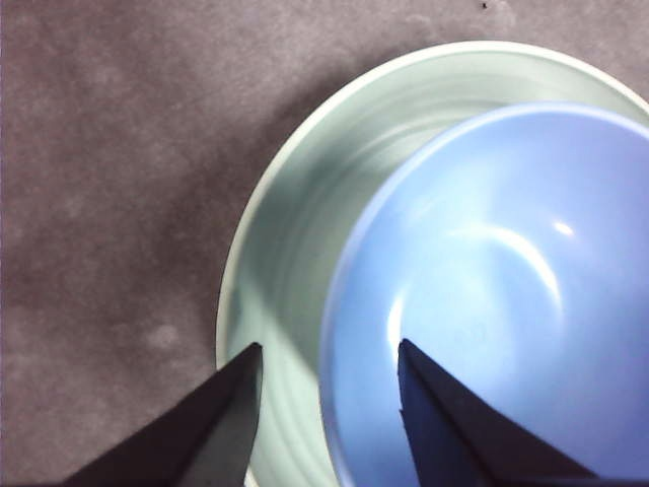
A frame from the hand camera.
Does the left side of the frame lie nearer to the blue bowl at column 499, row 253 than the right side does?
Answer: no
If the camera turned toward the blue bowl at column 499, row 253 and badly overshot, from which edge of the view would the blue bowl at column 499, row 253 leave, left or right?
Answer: left
